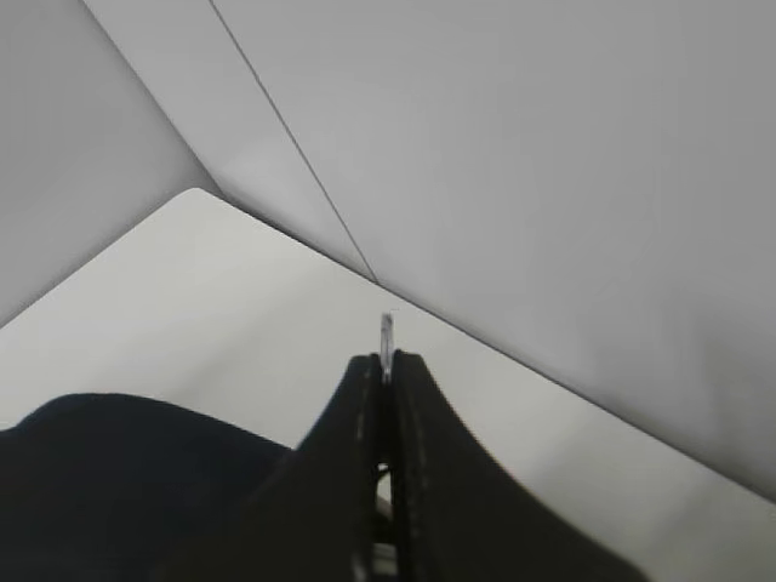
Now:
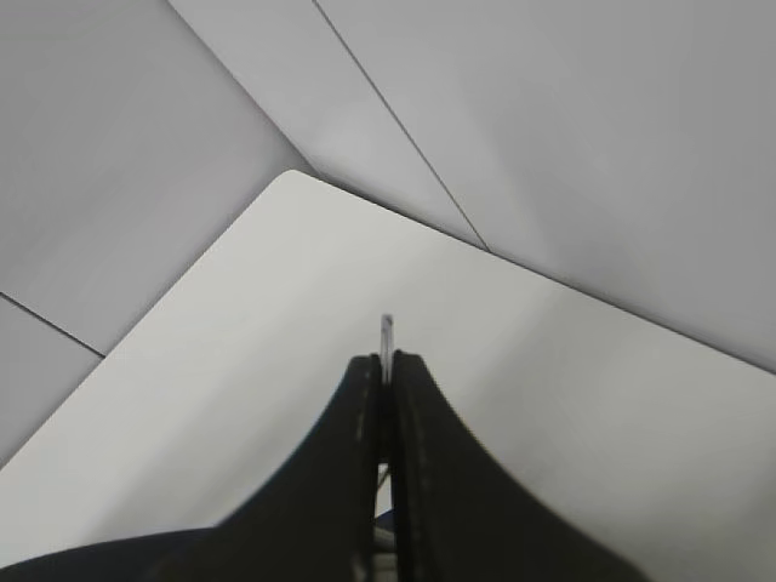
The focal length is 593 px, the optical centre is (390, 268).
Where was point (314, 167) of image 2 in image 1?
[220, 188]
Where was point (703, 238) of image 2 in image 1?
[557, 269]
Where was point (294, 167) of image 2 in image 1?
[199, 186]
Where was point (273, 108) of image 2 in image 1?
[182, 120]
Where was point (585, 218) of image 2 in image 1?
[458, 247]
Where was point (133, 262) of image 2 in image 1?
[6, 264]
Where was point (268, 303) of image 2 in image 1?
[146, 319]
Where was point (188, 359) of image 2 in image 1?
[47, 373]
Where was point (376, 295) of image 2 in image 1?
[259, 317]
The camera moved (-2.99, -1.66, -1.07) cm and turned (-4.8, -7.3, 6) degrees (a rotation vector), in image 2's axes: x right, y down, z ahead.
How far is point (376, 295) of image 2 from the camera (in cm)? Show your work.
Match in image 1: (259, 317)
Lens distortion: small
Corrected for the turn = (259, 317) rotated by (4.8, 7.3, -6) degrees = (340, 276)
Parallax in x = 340 − 376 = -36 px
Pixels from centre = 340 − 390 = -50 px
Depth = (focal length × move right − pixels from centre × move ahead) / parallax = (593 × (-2.99) − (-50) × (-1.07)) / (-36) = (-1773.07 − 53.5) / (-36) = -1826.57 / (-36) = 50.7 cm
